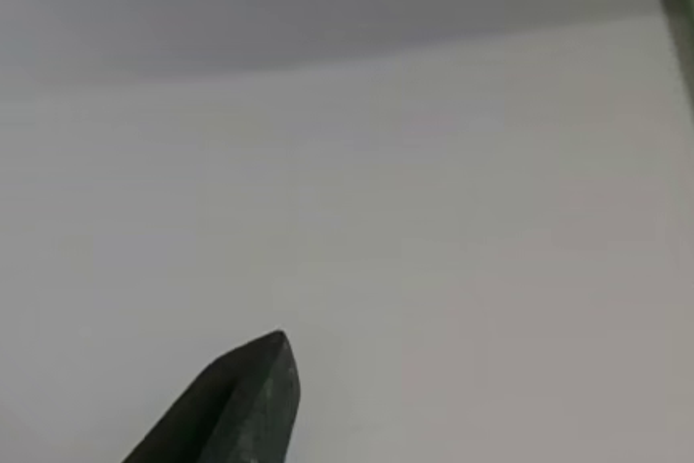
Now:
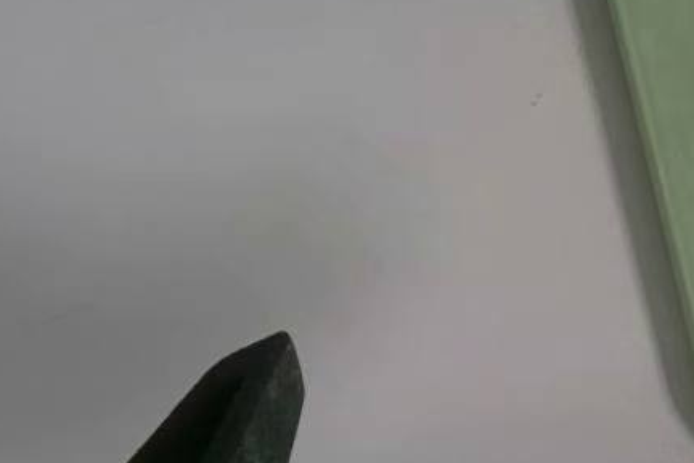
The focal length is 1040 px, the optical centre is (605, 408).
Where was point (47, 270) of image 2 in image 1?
[344, 401]
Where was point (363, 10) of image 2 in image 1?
[581, 230]
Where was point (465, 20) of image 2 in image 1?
[652, 238]
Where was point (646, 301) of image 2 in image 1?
out of view
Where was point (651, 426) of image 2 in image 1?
out of view
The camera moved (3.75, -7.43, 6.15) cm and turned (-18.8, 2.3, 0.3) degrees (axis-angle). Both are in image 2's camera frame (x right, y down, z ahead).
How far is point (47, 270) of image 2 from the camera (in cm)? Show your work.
Match in image 1: (344, 401)
Lens distortion: small
Without the rotation = (344, 401) rotated by (18.8, -2.3, -0.3) degrees = (281, 46)
Shift in x = 281 - 47 = 234 px
Pixels from centre = 281 - 605 = -324 px
Depth = (focal length · move right - pixels from centre · move ahead) / shift = (1040 · 3.75 - (-324) · 6.15) / 234 = (3900 - (-1992.6)) / 234 = 5892.6 / 234 = 25.2 cm
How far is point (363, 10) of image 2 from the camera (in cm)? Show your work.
Match in image 1: (581, 230)
Lens distortion: small
Without the rotation = (581, 230) rotated by (18.8, -2.3, -0.3) degrees = (531, -157)
Shift in x = 531 - 363 = 168 px
Pixels from centre = 531 - 605 = -74 px
Depth = (focal length · move right - pixels from centre · move ahead) / shift = (1040 · 3.75 - (-74) · 6.15) / 168 = (3900 - (-455.1)) / 168 = 4355.1 / 168 = 25.9 cm
